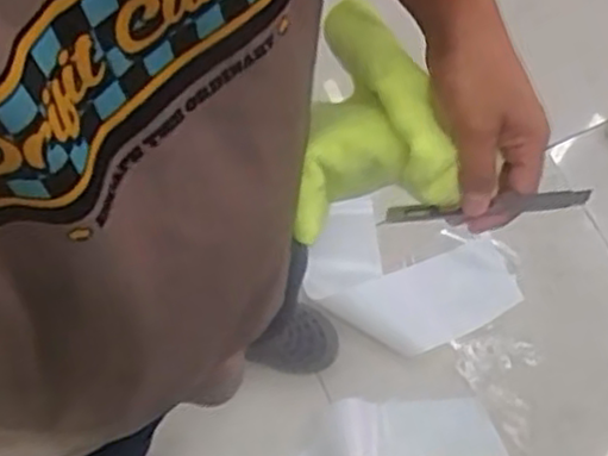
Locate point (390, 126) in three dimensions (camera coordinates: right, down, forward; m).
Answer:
(0.056, -0.065, 0.515)

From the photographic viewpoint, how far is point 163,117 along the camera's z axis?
0.339 metres

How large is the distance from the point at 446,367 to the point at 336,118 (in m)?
0.876

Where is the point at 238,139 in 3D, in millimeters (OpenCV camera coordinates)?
(-30, -41, 381)

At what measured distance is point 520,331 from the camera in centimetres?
134.3

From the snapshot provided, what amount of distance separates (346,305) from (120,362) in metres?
0.959

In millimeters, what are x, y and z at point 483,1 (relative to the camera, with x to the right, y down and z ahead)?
(106, -134, 466)

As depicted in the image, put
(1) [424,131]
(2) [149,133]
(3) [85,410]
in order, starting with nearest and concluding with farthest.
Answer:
(2) [149,133] → (3) [85,410] → (1) [424,131]

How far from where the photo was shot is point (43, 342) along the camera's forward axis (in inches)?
14.68

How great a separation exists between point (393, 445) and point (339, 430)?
87mm

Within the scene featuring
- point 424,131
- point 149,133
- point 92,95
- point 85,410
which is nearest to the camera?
point 92,95

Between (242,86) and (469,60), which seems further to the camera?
(469,60)

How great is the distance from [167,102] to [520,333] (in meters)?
1.113

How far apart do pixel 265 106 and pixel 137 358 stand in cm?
14.1

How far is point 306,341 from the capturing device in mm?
1325

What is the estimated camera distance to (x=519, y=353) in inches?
52.13

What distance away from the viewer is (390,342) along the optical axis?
1332 millimetres

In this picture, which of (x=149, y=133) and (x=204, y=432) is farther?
(x=204, y=432)

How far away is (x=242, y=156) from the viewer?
1.280 feet

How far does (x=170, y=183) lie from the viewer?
36.4 centimetres

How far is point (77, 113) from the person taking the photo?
0.981 ft

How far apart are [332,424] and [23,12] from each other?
1.097m
